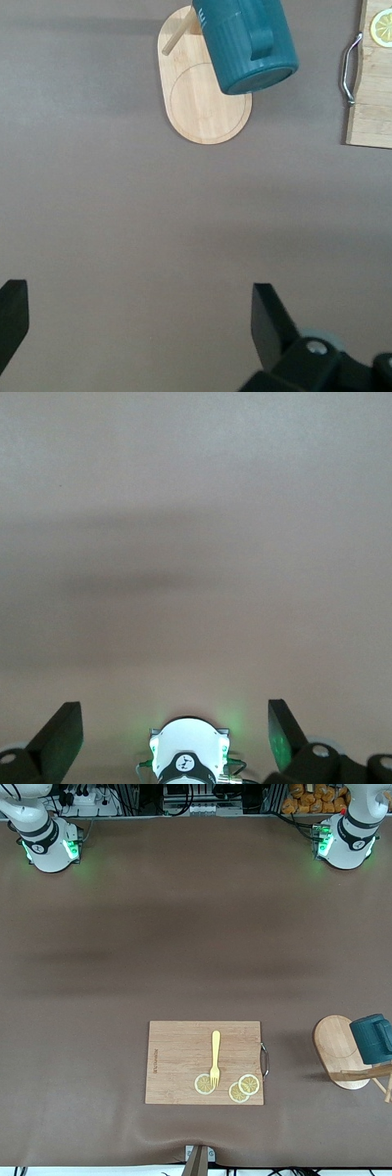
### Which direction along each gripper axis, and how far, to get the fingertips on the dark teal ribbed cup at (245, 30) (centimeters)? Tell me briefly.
7.9 centimeters right, 15.9 centimeters up and 17.3 centimeters forward in the gripper frame.

